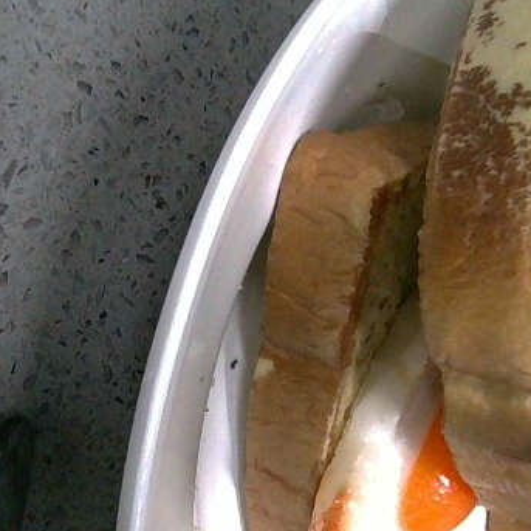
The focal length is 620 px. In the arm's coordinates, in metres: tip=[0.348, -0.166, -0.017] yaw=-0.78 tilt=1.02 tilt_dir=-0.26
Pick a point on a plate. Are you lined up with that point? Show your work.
Plate: at (367, 54)
Going straight down, the gripper lands at: (137, 415)
Offset right in the picture: about 0.018 m
Offset up in the picture: about 0.067 m
Picture right, in the arm's axes = (cos(yaw), sin(yaw)) = (cos(-0.78), sin(-0.78)) = (0.711, -0.703)
Picture up, in the arm's axes = (-sin(yaw), cos(yaw)) = (0.703, 0.711)
Move = offset right * picture right + offset up * picture up = 0.018 * (0.711, -0.703) + 0.067 * (0.703, 0.711) = (0.060, 0.035) m
Goal = tip + move = (0.348, -0.166) + (0.060, 0.035) = (0.408, -0.131) m
Distance to move = sqrt(0.060^2 + 0.035^2) = 0.069 m
Lined up (within 0.02 m)? 0.069 >= 0.02, so no
